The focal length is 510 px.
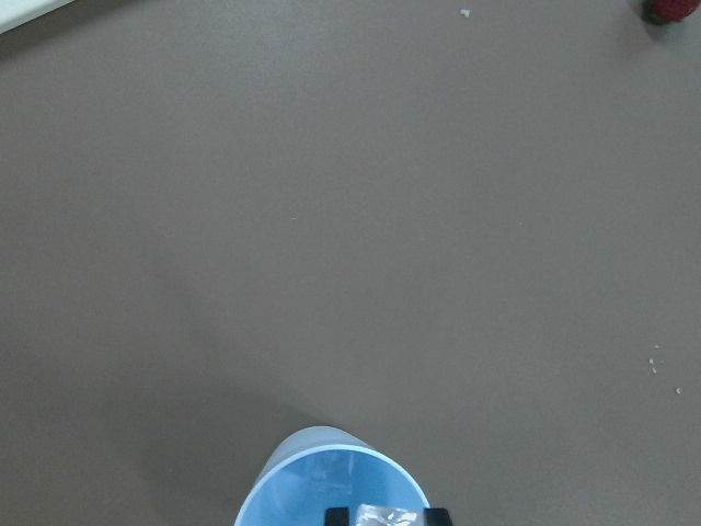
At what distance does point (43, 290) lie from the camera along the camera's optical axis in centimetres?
25.8

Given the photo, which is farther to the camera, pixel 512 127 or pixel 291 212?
pixel 512 127

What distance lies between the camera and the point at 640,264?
12.11 inches

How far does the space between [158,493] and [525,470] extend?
0.197m

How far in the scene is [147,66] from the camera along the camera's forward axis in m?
0.277

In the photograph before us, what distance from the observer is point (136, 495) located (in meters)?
0.255

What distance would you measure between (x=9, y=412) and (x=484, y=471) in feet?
0.814

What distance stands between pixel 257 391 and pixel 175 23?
206mm

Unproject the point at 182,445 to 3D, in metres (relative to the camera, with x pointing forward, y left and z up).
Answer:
(0.261, 0.086, -0.092)

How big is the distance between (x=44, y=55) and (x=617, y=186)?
0.334m

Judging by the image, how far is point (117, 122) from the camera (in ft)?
0.891

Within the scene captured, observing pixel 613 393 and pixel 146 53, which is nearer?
pixel 146 53

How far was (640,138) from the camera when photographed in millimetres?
316

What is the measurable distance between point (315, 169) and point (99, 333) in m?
0.143

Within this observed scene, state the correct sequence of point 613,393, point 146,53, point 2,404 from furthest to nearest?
point 613,393, point 146,53, point 2,404

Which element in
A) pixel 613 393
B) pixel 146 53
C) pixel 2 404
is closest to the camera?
pixel 2 404

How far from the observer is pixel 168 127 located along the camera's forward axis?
275mm

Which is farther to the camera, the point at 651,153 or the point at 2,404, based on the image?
the point at 651,153

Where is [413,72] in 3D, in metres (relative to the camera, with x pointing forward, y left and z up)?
(0.299, -0.037, 0.113)

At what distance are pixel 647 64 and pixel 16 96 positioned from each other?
0.370 m

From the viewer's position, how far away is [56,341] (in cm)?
25.7

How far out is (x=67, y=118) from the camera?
0.268 m

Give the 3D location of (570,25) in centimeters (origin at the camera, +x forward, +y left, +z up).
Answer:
(31.7, -13.7, 15.0)
